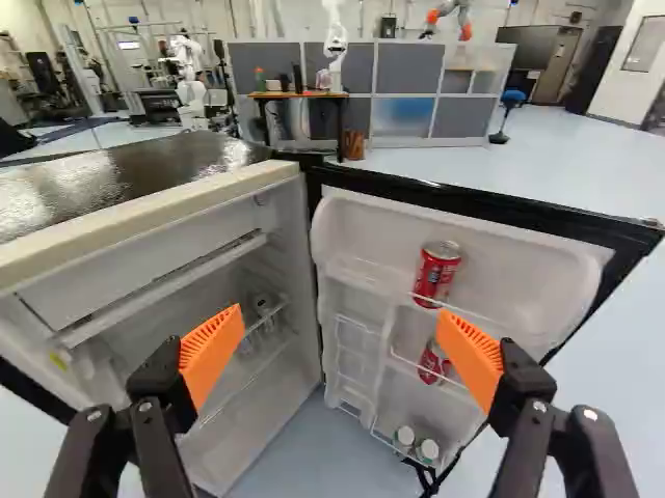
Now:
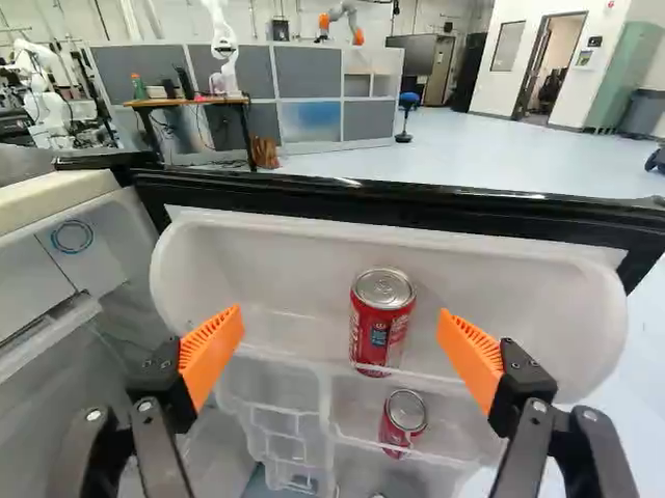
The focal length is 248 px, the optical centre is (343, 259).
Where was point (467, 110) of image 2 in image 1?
[584, 112]
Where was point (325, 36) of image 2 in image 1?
[431, 32]
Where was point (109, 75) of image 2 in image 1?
[239, 68]
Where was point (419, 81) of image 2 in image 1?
[530, 76]
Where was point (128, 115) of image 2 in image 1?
[248, 104]
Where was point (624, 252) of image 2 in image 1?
[612, 251]
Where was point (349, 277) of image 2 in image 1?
[421, 241]
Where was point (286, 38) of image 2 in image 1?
[392, 35]
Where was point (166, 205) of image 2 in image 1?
[322, 186]
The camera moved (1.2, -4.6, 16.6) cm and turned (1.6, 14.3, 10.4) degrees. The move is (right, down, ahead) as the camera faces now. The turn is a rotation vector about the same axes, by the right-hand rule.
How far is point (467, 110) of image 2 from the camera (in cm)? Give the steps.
Same point in image 1: (584, 112)
Lens distortion: too large to triangulate
Depth by eye ≈ 759.6 cm
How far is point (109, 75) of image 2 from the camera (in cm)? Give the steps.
Same point in image 1: (239, 68)
Lens distortion: too large to triangulate
Depth by eye ≈ 225.9 cm
